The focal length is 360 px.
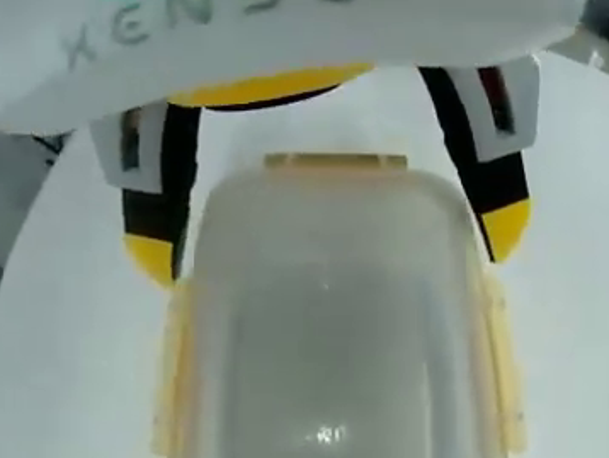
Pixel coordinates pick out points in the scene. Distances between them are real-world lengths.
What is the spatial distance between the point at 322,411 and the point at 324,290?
63mm

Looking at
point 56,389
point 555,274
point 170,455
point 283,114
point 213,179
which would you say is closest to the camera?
point 170,455

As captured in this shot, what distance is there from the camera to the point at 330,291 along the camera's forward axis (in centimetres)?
18.7

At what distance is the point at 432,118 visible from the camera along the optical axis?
292 mm

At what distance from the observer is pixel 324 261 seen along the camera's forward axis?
0.650 feet

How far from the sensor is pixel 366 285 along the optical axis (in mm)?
188

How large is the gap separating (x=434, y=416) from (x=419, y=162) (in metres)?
0.180

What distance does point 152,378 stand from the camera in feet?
0.568

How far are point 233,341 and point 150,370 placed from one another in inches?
2.08

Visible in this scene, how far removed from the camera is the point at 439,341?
0.166 meters

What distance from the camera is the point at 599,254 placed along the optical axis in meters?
0.205

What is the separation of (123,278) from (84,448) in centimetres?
11.0

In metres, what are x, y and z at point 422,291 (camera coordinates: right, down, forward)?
(0.063, 0.033, 0.183)

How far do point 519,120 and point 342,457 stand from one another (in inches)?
6.00

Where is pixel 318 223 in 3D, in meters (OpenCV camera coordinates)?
(0.008, -0.003, 0.214)

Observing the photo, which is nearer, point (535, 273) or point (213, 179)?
point (535, 273)

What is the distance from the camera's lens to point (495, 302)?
0.186m

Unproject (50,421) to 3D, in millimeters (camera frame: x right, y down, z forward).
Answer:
(-162, 106, 158)

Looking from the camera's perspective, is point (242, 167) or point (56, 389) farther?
point (242, 167)

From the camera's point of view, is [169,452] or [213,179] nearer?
[169,452]

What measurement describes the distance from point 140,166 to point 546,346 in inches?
8.65

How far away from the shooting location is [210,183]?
0.836 feet

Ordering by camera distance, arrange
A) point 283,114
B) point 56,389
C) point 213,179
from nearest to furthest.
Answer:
point 56,389 → point 213,179 → point 283,114
